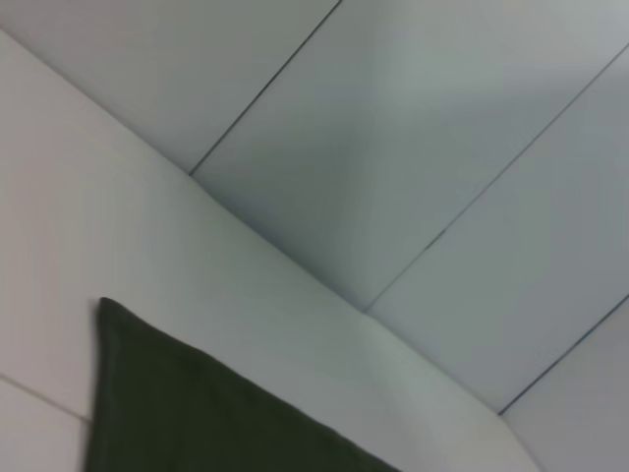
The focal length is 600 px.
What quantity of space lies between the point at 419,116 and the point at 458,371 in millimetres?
487

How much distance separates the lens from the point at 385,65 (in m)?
0.862

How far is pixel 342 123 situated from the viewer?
2.897ft

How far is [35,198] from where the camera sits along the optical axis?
472 mm

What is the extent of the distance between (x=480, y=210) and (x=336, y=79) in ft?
1.066

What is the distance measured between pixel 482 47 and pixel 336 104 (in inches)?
8.94

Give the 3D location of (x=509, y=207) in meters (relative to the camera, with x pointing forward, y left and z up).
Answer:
(0.988, -0.332, 0.052)

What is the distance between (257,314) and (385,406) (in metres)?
0.199

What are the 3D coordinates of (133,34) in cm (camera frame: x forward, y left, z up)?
(79.4, 22.9, 27.0)

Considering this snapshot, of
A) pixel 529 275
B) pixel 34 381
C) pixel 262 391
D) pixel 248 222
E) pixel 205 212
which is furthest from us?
pixel 529 275

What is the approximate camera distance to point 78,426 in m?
0.313

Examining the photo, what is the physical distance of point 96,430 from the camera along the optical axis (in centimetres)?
31.9

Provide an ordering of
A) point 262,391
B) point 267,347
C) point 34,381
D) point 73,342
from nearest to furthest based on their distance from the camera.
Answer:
point 34,381 → point 73,342 → point 262,391 → point 267,347

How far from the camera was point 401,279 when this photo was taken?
3.297 ft

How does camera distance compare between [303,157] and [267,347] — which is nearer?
[267,347]

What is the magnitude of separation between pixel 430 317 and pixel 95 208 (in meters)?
0.669

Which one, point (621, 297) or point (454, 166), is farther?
point (621, 297)

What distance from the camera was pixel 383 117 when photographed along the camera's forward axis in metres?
0.891

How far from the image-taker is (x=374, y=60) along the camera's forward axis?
857mm

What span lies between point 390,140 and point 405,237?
0.542 ft

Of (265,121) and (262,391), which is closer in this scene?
(262,391)

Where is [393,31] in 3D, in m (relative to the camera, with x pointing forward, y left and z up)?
(0.846, -0.121, 0.292)

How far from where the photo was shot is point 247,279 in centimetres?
68.8
